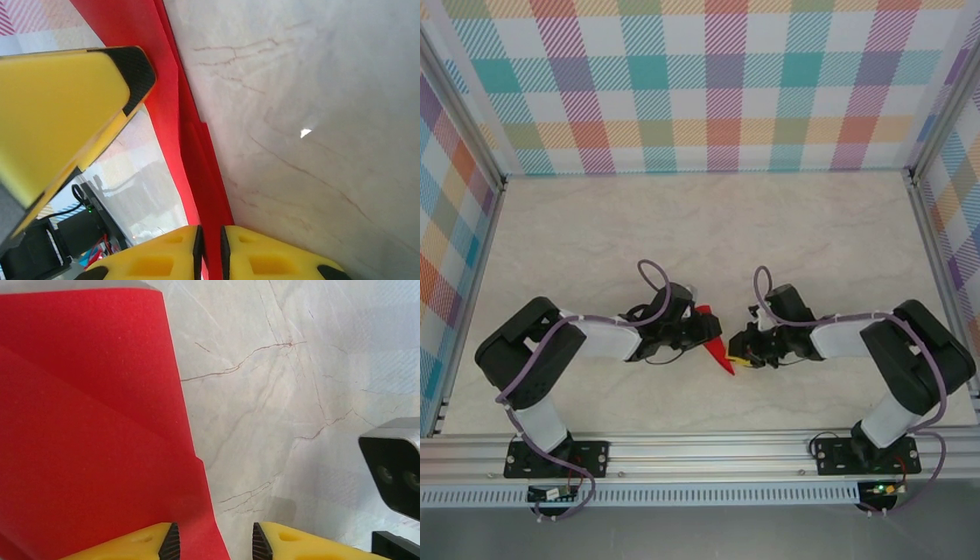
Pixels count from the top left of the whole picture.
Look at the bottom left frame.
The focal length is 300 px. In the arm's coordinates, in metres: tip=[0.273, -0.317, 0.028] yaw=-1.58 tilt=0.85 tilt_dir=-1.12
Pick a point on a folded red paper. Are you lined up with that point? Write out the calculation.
Folded red paper: at (75, 433)
Going straight down, the gripper lands at: (193, 527)
Offset right in the image ≈ -0.037 m
Offset up in the image ≈ 0.037 m
Image right, in the arm's axes = (cos(yaw), sin(yaw)) = (cos(-1.58), sin(-1.58)) = (-0.009, -1.000)
Image up, in the arm's axes = (-sin(yaw), cos(yaw)) = (1.000, -0.009)
Move = offset right * image right + offset up * image up = -0.037 * (-0.009, -1.000) + 0.037 * (1.000, -0.009) = (0.037, 0.037) m
Target = tip + move = (0.273, -0.317) + (0.037, 0.037) = (0.310, -0.280) m
Length of the move = sqrt(0.037^2 + 0.037^2) = 0.052 m
Lined up (within 0.02 m)? 0.052 >= 0.02, so no
